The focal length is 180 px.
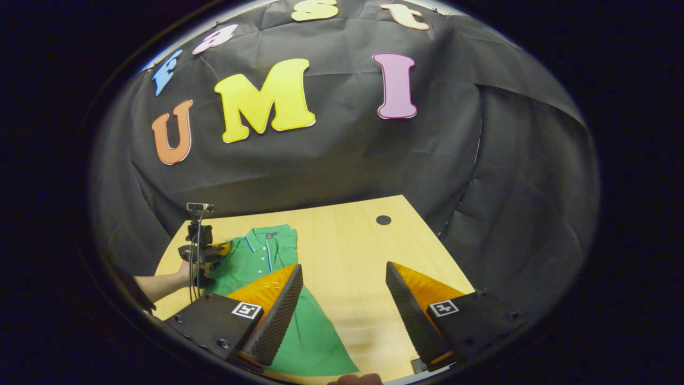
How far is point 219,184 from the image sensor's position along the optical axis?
1.883 ft

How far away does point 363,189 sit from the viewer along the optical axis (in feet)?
2.288

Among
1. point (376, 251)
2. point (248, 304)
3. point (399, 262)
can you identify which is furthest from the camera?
point (376, 251)

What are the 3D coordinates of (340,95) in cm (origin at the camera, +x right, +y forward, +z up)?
(-0.9, 47.8, 38.2)

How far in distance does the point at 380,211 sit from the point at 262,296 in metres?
0.584

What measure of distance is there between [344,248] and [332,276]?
10.8 centimetres

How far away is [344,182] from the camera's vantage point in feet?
2.177

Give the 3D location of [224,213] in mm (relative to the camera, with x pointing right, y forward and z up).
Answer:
(-548, 652, -82)

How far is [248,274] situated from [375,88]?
77.9 cm

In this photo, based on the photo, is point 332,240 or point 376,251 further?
point 332,240

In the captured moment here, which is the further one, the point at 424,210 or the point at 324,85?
the point at 424,210

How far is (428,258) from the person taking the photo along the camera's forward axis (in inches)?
16.12

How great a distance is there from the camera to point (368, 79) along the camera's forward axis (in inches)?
17.71

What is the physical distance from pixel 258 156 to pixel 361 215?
0.453 meters

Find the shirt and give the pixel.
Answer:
(315,337)

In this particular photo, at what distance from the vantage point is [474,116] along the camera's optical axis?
511 millimetres

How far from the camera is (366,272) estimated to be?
1.317 ft

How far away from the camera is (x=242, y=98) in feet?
1.389
